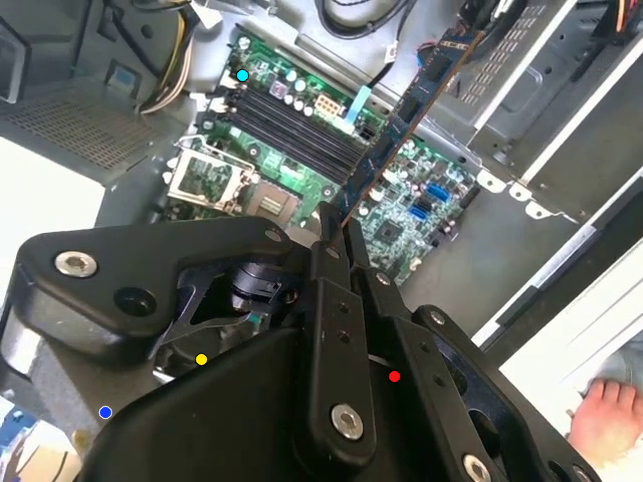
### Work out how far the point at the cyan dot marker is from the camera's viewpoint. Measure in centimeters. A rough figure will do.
roughly 32 cm

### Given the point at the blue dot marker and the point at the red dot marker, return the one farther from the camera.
the point at the red dot marker

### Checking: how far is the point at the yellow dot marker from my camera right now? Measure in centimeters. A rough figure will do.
roughly 31 cm

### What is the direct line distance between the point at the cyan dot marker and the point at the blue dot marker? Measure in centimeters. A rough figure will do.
roughly 30 cm

